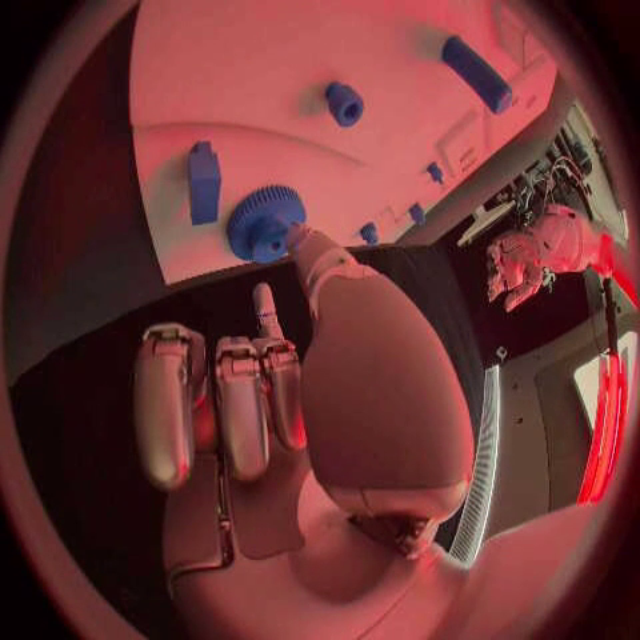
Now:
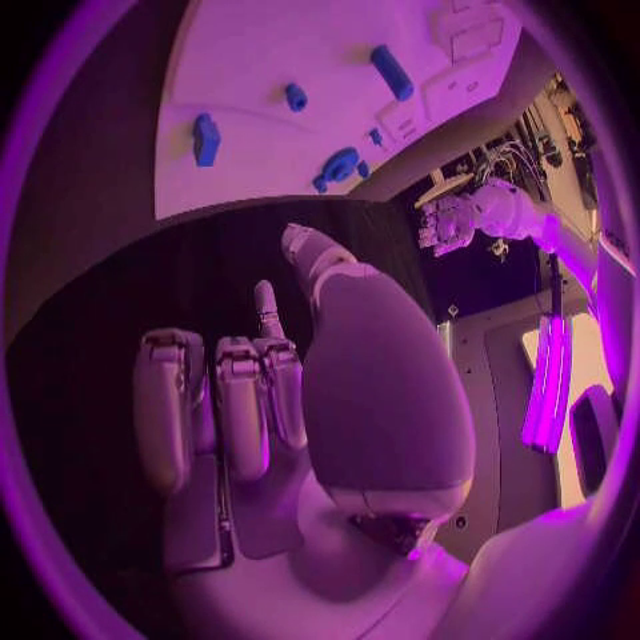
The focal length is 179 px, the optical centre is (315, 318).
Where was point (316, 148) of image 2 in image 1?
[367, 189]
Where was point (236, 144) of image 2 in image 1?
[257, 185]
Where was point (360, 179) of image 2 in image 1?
[412, 224]
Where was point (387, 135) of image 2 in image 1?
[447, 169]
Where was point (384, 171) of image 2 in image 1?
[436, 211]
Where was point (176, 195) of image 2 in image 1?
[183, 256]
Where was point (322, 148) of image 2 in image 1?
[373, 189]
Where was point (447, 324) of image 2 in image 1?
[496, 368]
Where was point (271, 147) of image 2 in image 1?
[308, 188]
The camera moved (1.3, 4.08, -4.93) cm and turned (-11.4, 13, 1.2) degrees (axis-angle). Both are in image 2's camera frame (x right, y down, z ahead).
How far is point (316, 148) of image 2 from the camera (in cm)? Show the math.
In image 1: (367, 189)
Lens distortion: too large to triangulate
Depth: about 18.5 cm
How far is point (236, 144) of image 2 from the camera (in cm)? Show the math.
In image 1: (257, 185)
Lens distortion: too large to triangulate
Depth: about 12.0 cm
